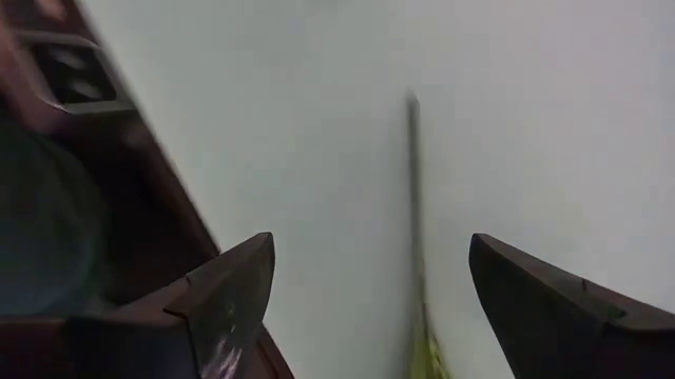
Which has the lower depth value, pixel 304,259 or the thin green stalk at 413,212?
Answer:
the thin green stalk at 413,212
I need to know if pixel 443,266 is closer than 10 centimeters to the camera.
Answer:
no
What's the straight distance from the thin green stalk at 413,212 over to pixel 413,171? In cm, please.
Answer:
2.2 centimeters
